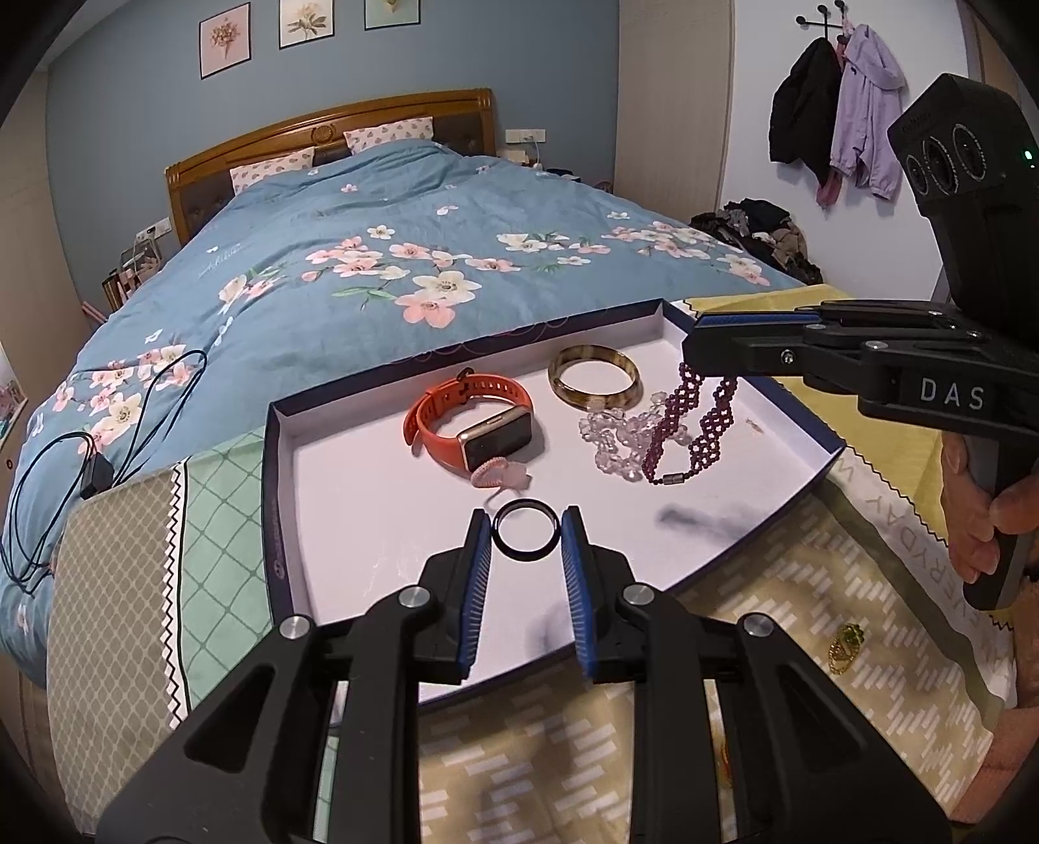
camera-to-orange watch distance = 8.2 inches
the orange watch est. width = 2.7 inches
